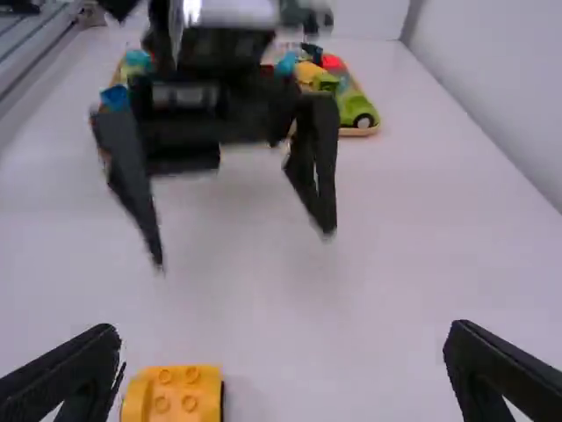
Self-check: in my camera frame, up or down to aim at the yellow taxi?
down
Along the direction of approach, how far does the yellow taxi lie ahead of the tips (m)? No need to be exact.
0.07
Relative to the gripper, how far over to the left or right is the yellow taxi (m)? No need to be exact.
0.06 to the left
